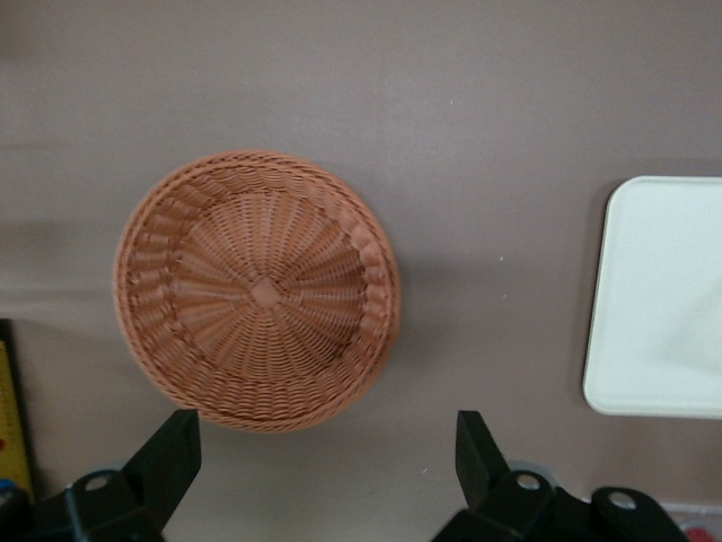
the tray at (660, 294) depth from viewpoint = 47.3 cm
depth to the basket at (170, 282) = 48.4 cm
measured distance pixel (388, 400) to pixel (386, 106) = 32.7 cm
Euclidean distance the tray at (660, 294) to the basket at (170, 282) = 53.7 cm
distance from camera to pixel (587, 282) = 47.7 cm
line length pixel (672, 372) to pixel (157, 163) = 61.7 cm
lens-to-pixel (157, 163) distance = 46.9 cm
